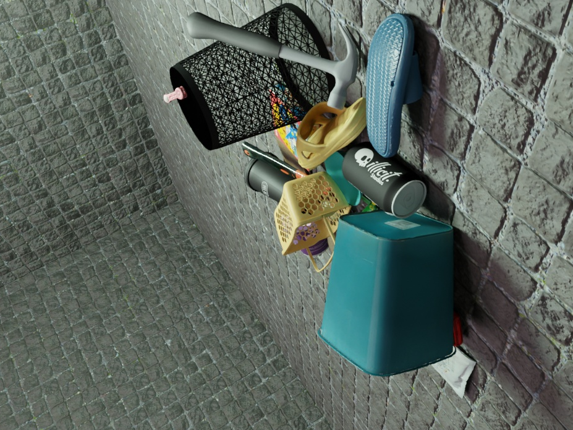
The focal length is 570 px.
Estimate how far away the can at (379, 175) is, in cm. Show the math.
Endpoints: (349, 148), (418, 209)
True span ≈ 15.6 cm
Span in pixels = √((418 − 349)² + (209 − 148)²) = 92 px
Depth = focal length × true span ÷ span in pixels = 570 × 15.6 ÷ 92 = 96.7 cm
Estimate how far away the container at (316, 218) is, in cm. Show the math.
Endpoints: (309, 175), (309, 250)
True span ≈ 15.4 cm
Span in pixels = 250 − 175 = 75 px
Depth = focal length × true span ÷ span in pixels = 570 × 15.4 ÷ 75 = 117.0 cm
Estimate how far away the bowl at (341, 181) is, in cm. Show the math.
Endpoints: (330, 155), (355, 206)
True span ≈ 10.8 cm
Span in pixels = √((355 − 330)² + (206 − 155)²) = 57 px
Depth = focal length × true span ÷ span in pixels = 570 × 10.8 ÷ 57 = 108.0 cm
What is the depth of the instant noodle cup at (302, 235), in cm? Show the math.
Endpoints: (277, 232), (328, 232)
True span ≈ 12.9 cm
Span in pixels = 328 − 277 = 51 px
Depth = focal length × true span ÷ span in pixels = 570 × 12.9 ÷ 51 = 144.2 cm
